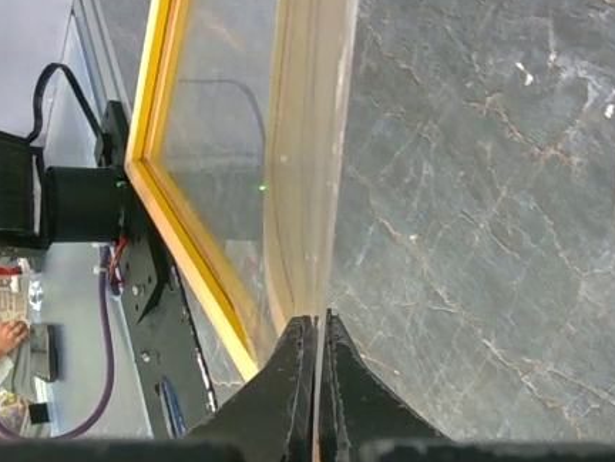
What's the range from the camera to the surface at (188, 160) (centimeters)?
The camera is 43.3 cm from the surface at (188, 160).

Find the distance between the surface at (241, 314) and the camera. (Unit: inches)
That's 14.1 in.

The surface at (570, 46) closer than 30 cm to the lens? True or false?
true

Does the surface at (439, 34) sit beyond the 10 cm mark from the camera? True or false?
true

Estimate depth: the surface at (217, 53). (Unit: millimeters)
It's about 393 mm away.

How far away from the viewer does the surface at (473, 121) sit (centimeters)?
Depth: 21.8 cm.

